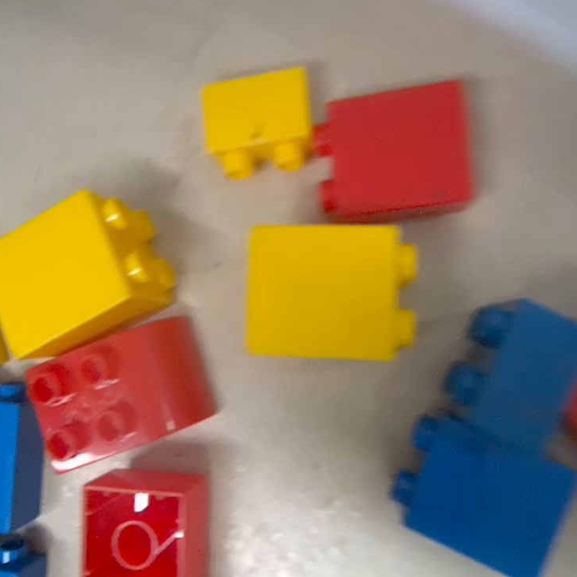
Does the square yellow brick seen at <327, 276> fit in 2 centimetres of space side to side?
=> no
What distance is the square yellow brick seen at <327, 276> from the camera at? Roughly is fine. Don't use digits.
=> fourteen centimetres
